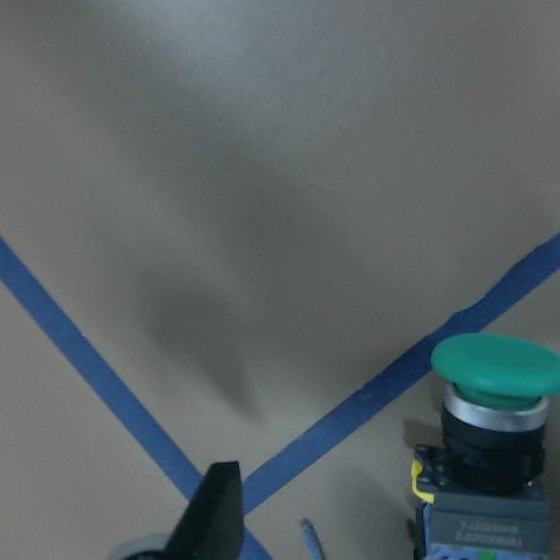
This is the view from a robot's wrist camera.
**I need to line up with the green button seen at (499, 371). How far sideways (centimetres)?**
right by 2.4 centimeters

